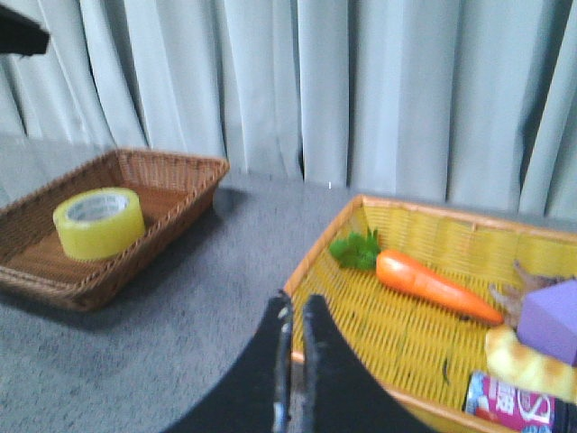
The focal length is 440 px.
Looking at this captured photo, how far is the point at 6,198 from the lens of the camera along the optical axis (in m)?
0.771

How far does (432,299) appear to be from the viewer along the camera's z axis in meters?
0.482

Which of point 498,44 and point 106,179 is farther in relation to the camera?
point 106,179

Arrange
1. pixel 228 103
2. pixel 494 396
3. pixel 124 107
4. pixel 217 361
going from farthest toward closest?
pixel 124 107 → pixel 228 103 → pixel 217 361 → pixel 494 396

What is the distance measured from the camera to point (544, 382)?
35.9 cm

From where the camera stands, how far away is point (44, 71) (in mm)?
900

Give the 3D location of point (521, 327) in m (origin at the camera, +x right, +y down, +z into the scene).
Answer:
(0.219, 0.115, 0.426)

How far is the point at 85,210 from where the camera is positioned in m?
0.617

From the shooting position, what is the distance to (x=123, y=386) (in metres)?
0.425

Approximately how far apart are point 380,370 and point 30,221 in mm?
519

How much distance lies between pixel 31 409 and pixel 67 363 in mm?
55

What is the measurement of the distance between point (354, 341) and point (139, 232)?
34.0 cm

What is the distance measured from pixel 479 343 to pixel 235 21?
550 mm

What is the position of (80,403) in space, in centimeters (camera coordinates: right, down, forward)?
(-19.5, 18.1, 41.1)

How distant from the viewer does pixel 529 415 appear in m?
0.326

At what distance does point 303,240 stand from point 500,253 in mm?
253

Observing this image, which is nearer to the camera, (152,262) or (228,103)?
(152,262)

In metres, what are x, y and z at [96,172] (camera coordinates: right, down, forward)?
(-0.324, -0.057, 0.738)

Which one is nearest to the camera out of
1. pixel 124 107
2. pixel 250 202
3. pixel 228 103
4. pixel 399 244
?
pixel 399 244

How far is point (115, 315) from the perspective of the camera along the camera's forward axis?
1.672ft

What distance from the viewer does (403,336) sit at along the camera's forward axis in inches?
17.86

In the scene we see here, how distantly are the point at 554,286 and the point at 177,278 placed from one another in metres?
0.420

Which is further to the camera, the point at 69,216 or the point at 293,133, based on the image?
the point at 293,133
